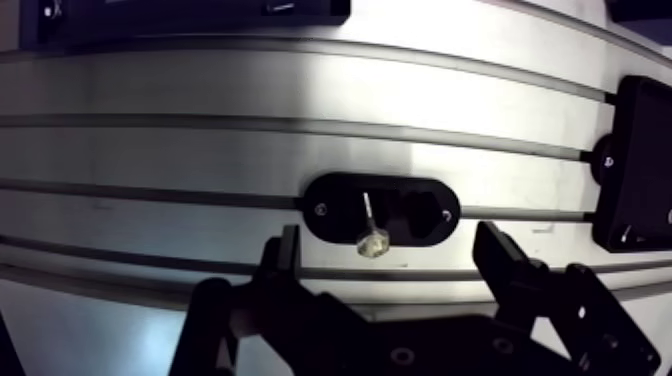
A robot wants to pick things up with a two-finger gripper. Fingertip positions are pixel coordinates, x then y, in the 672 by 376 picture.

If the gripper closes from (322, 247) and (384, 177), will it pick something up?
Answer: Yes

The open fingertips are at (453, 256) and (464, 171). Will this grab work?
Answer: No

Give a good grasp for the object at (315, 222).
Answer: [[379, 268], [391, 172]]

